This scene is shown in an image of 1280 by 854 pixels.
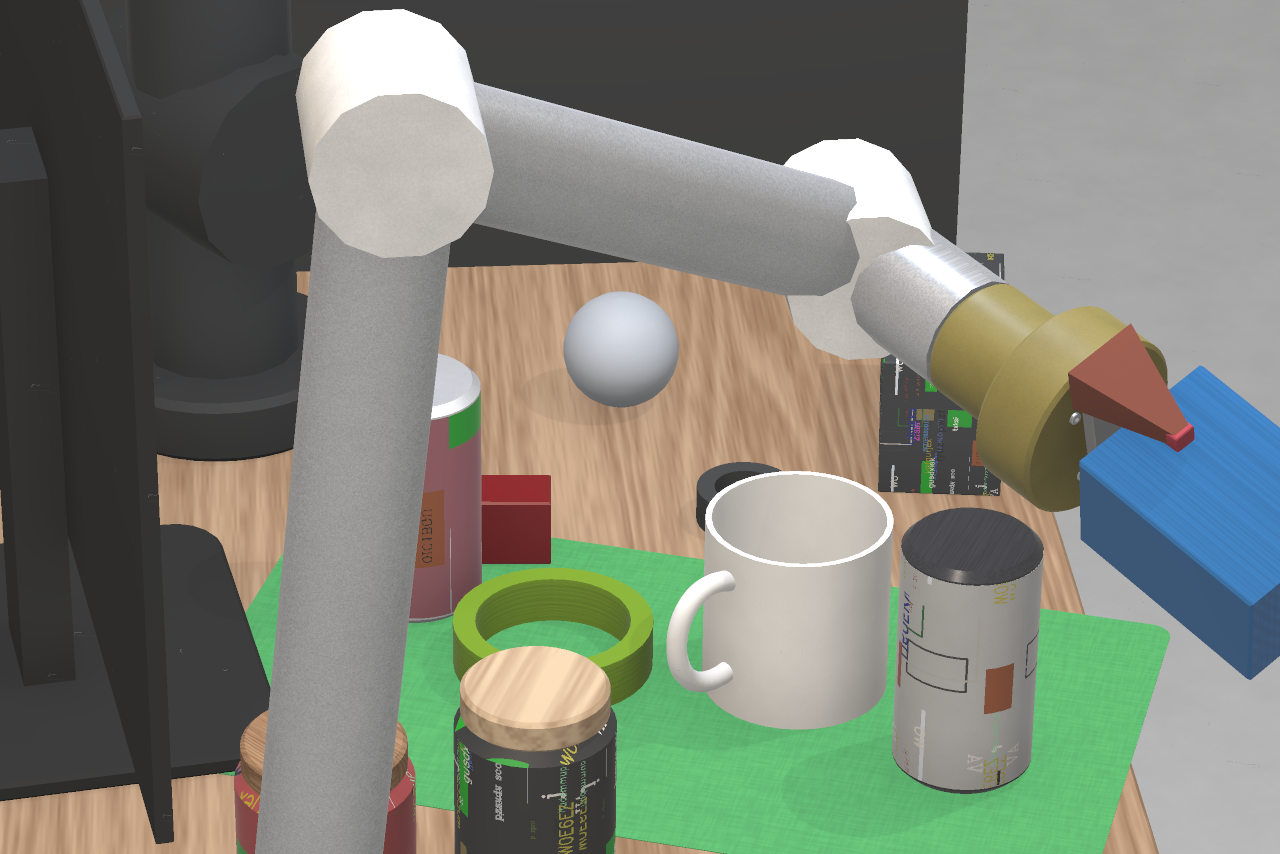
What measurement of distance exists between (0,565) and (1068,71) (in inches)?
108.07

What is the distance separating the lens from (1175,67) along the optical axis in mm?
5004

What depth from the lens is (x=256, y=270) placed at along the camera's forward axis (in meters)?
2.489

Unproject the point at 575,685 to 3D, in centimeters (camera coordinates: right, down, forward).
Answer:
(-2.8, 11.1, 205.3)

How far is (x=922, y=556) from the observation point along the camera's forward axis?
2.195m

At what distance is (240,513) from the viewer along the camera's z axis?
8.075ft

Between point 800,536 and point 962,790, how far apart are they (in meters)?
0.170

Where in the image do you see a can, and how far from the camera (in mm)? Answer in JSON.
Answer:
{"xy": [967, 649], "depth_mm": 2199}

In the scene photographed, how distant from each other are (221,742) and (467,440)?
196 millimetres

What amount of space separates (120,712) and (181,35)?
16.95 inches

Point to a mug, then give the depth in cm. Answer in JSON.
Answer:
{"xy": [790, 601], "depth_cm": 225.5}

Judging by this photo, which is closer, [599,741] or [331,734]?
[331,734]

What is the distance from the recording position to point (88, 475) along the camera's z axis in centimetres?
215.5

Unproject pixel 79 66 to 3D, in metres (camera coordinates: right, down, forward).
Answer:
(-0.235, -0.151, 2.007)

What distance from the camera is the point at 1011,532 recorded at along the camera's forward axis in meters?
2.214

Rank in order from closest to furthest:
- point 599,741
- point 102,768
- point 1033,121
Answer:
point 599,741 → point 102,768 → point 1033,121

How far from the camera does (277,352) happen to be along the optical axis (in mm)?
2522

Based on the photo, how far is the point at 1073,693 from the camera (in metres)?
2.321

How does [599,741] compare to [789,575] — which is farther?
[789,575]
